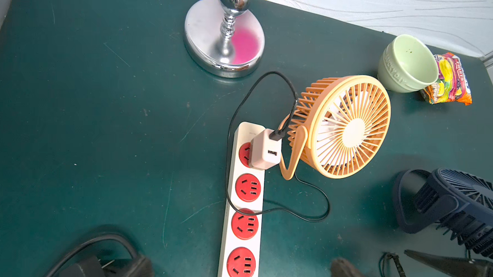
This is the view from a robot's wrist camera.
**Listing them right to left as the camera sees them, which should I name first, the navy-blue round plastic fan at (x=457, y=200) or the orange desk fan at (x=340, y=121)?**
the navy-blue round plastic fan

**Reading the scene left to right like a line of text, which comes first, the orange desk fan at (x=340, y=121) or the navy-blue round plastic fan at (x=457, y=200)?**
the orange desk fan

